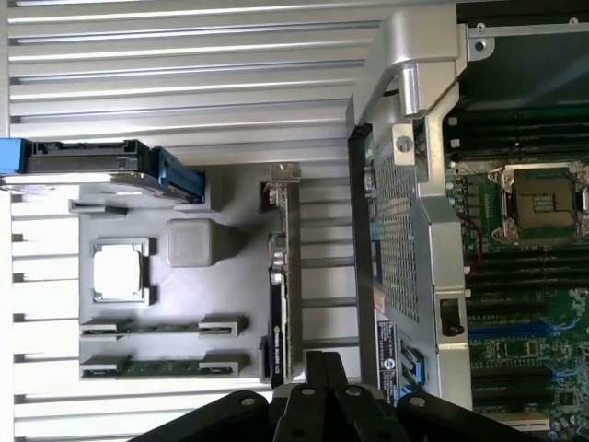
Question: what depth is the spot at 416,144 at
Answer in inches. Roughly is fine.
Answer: That's 8 inches.

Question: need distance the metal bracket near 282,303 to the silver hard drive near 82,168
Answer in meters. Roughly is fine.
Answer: approx 0.16 meters

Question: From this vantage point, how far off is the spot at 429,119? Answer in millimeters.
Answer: About 208 millimeters.

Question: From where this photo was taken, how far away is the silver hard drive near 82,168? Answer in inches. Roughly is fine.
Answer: That's 8 inches.

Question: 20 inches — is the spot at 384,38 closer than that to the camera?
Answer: Yes

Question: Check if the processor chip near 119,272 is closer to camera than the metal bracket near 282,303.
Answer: No

